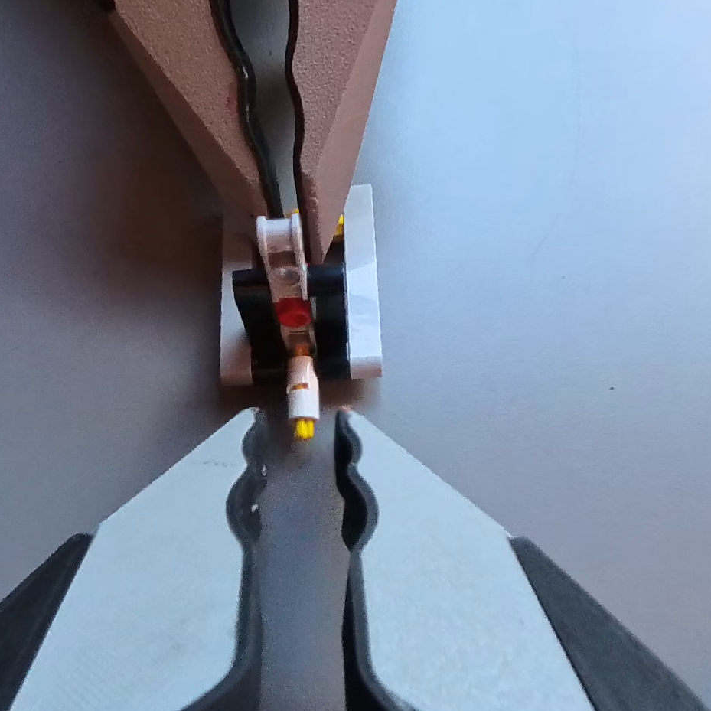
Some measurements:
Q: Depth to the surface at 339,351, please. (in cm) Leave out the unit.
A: 15.6
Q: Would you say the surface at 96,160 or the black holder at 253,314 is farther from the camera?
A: surface at 96,160
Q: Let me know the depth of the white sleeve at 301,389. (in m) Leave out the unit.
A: 0.148
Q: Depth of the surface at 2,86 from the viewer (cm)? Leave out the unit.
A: 20.3
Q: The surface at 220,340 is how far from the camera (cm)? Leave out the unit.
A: 15.9
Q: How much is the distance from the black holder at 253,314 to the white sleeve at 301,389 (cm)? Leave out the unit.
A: 2.1
